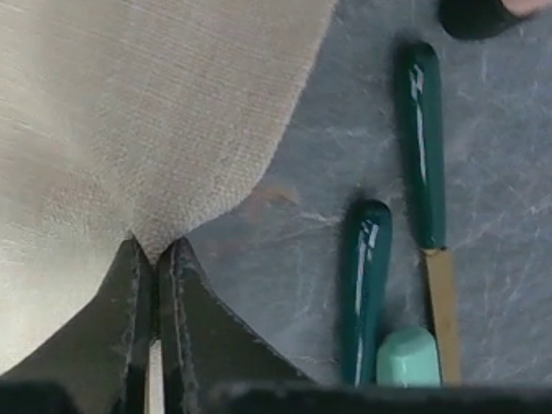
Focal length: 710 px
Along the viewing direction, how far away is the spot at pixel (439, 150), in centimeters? I'd say 24.8 centimeters.
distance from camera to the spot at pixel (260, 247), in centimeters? About 23.9 centimeters.
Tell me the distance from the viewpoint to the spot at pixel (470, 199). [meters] 0.284 meters from the camera.
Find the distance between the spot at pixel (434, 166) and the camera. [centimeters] 25.0 centimeters or so.
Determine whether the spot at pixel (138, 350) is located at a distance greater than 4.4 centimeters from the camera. yes
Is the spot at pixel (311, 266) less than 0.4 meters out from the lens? yes
